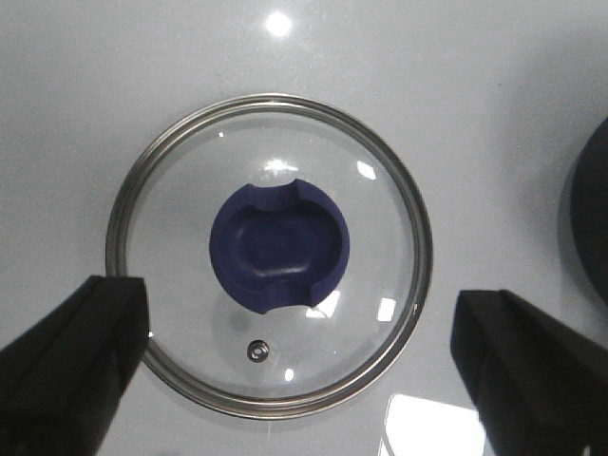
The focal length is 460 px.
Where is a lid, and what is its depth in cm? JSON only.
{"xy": [269, 220], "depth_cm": 20.9}
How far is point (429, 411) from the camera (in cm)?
25.3
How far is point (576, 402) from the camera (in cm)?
7.0
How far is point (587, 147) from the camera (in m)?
0.269
